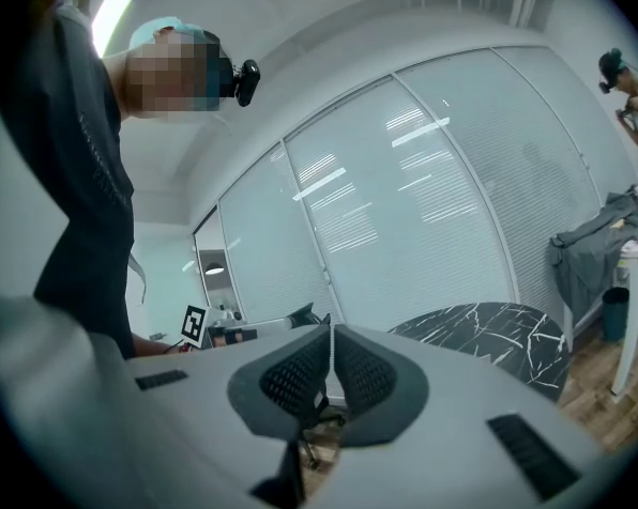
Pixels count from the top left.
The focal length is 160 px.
1. If I'm looking through this camera, how far away is the point at <377, 242>, in mm?
912
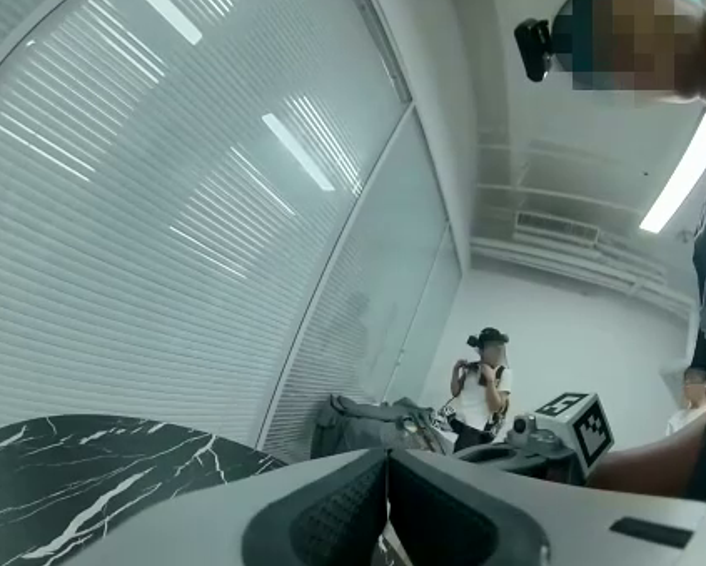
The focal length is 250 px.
2. If I'm looking through this camera, how far away is the point at <381, 349>, in mm?
1529
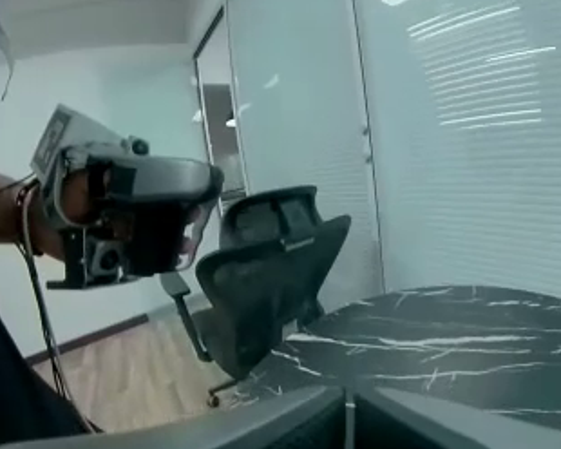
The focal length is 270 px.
3. If I'm looking through this camera, how far away is the point at <133, 236>, in mm?
220
